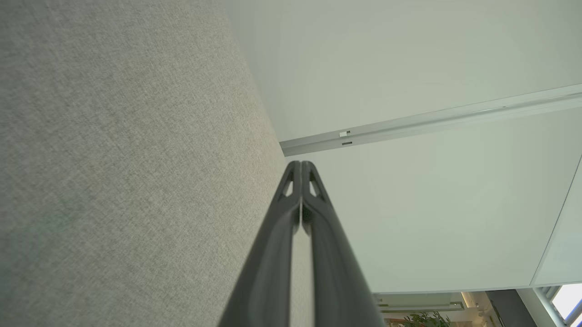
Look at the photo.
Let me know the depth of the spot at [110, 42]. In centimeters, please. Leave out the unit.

14.6

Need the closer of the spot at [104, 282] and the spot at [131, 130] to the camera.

spot at [104, 282]

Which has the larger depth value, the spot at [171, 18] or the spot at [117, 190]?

spot at [171, 18]

